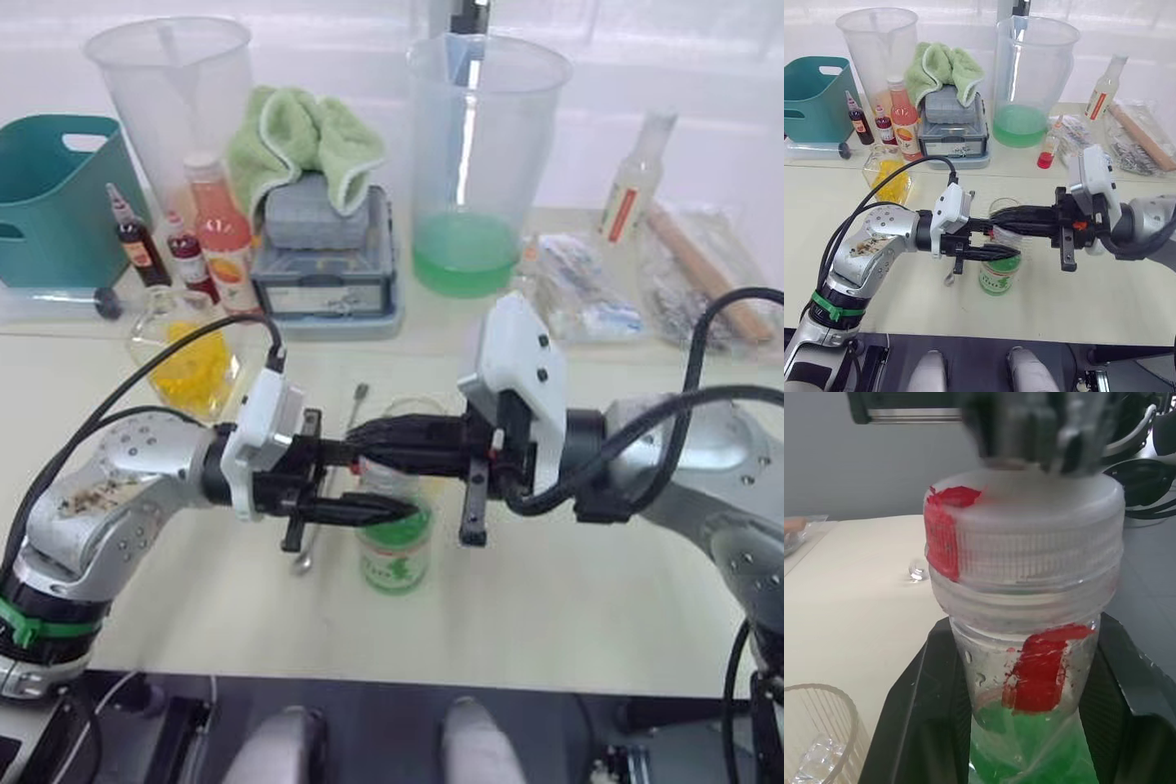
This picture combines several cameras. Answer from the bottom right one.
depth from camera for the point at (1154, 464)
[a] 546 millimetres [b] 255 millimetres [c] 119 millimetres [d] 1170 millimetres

[b] 255 millimetres

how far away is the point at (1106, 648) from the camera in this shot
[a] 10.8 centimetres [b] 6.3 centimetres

[b] 6.3 centimetres

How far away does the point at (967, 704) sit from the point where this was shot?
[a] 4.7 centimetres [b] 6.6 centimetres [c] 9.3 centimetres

[b] 6.6 centimetres

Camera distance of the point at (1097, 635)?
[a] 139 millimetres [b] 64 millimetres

[b] 64 millimetres

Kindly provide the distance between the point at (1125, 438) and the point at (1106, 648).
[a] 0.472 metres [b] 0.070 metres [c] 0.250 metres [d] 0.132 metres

[c] 0.250 metres

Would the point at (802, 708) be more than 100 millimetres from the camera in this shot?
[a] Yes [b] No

[a] Yes

